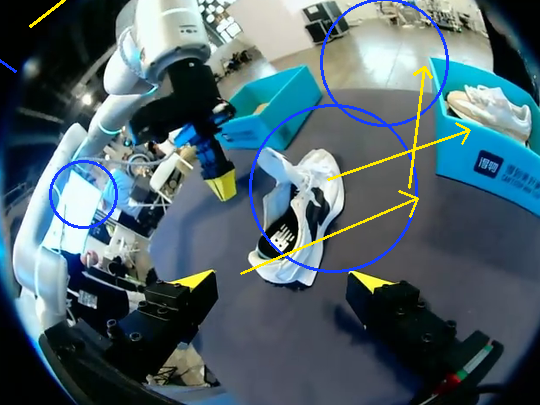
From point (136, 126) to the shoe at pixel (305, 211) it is 25.5 centimetres.
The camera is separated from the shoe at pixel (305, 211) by 27.7 centimetres.
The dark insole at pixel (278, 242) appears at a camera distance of 28.3 centimetres.
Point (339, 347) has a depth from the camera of 21.1 centimetres.
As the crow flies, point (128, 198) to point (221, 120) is 312.2 centimetres.
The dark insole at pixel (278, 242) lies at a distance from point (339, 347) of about 21.1 centimetres.
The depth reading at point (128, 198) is 231.7 centimetres.
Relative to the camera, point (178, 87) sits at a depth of 15.1 centimetres.
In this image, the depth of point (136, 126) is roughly 13.3 centimetres.
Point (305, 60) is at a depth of 325.8 centimetres.
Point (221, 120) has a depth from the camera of 18.0 centimetres.
